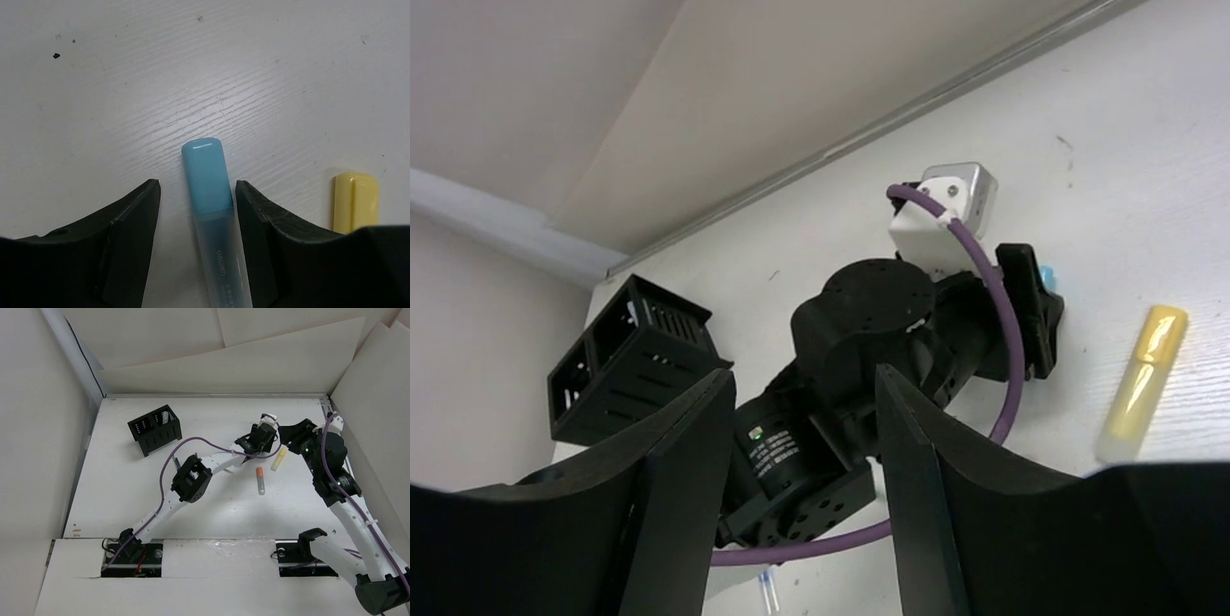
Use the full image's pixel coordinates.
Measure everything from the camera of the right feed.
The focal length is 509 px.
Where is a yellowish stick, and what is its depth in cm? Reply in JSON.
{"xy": [1140, 382], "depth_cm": 34.8}
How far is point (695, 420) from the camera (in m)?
0.103
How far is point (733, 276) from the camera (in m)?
0.704
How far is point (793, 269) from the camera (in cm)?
63.3
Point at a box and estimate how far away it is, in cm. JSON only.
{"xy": [628, 354], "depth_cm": 55.2}
